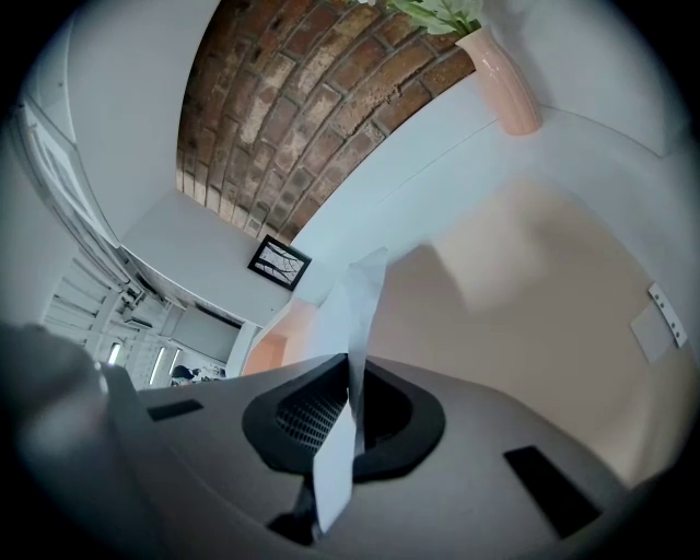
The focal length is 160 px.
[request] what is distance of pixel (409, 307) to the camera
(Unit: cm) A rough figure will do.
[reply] 15cm
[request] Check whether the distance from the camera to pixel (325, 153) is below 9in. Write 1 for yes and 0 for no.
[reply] 0
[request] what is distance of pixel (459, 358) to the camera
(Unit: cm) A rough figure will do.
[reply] 9cm
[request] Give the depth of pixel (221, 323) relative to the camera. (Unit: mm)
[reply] 1894mm
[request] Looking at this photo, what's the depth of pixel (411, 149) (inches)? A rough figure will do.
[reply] 9in
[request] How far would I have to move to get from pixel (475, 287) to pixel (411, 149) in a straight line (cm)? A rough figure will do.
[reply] 25cm
